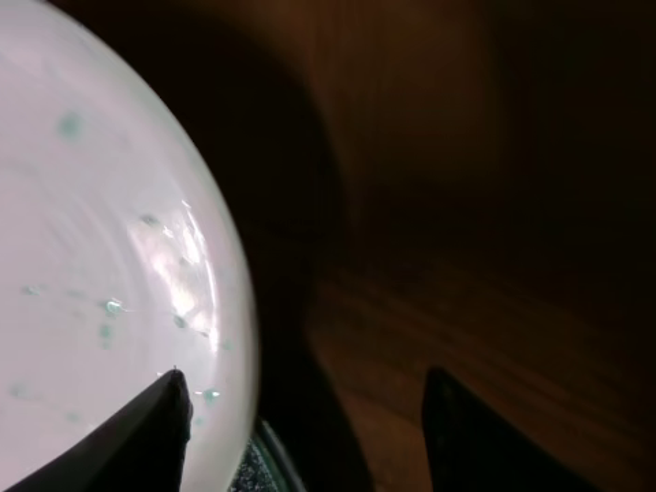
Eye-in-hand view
Would you say point (513, 26) sits under 10 cm away from the camera? (Y/N)
Answer:
N.
What is the Euclidean distance between point (484, 286) and point (643, 309)? A rough figure will do.
Answer:
Approximately 6 cm.
What depth would a depth sensor at the camera report for point (484, 286)? A rough figure will do.
Answer:
Approximately 16 cm.
Between point (571, 204) and point (453, 34), what's the distance? A rough figure will do.
Answer:
Approximately 8 cm.
If I drew a straight line from point (416, 450) to point (513, 26), how long would it be? A rough figure will do.
Answer:
Approximately 16 cm.
